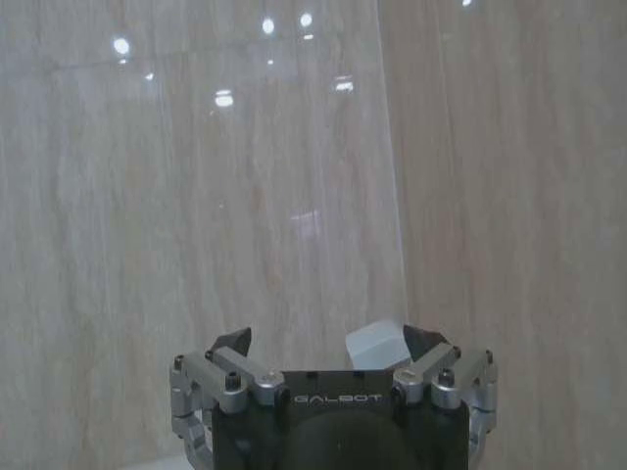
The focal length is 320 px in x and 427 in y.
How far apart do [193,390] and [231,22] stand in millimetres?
605

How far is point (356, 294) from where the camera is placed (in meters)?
0.62

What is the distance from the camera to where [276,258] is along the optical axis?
614 mm

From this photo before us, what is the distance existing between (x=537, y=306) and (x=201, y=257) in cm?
52.8

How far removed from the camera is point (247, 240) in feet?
2.00

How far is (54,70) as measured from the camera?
0.59 metres

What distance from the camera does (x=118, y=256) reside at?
23.51 inches

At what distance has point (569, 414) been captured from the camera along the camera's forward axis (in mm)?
264

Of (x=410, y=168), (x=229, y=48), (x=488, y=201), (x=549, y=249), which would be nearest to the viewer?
(x=549, y=249)

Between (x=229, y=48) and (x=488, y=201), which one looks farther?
(x=229, y=48)

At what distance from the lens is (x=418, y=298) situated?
56.6cm

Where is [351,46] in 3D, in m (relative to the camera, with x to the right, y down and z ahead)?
(0.071, -0.288, 0.626)

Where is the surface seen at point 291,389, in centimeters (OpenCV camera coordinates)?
(-1.0, 4.5, 12.9)

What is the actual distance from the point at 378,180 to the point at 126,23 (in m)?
0.53

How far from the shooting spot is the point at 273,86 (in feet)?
2.01

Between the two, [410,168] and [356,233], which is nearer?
[410,168]

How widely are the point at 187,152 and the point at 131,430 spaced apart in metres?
0.41

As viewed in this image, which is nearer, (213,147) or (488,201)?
(488,201)

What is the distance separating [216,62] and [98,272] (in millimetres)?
373

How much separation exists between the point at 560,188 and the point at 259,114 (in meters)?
0.49

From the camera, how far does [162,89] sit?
1.969 feet

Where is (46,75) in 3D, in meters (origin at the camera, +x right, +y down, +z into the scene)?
(-0.504, -0.232, 0.592)

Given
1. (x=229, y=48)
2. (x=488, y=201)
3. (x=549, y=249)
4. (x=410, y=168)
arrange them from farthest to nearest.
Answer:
(x=229, y=48)
(x=410, y=168)
(x=488, y=201)
(x=549, y=249)
